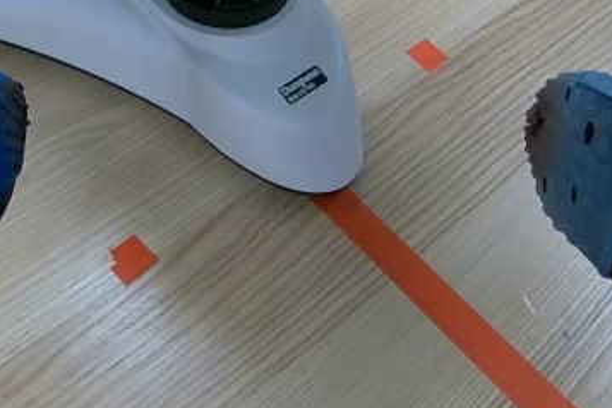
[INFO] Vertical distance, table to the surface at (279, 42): 6.7 centimetres
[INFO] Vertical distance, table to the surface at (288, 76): 5.9 centimetres
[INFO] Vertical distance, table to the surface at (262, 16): 7.7 centimetres
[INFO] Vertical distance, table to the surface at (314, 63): 5.8 centimetres
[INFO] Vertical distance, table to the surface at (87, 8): 5.8 centimetres
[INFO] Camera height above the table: 29.9 centimetres
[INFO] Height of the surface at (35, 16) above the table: 4.5 centimetres
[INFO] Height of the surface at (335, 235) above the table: 0.0 centimetres
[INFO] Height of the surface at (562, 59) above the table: 0.0 centimetres
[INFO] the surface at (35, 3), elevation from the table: 5.1 centimetres
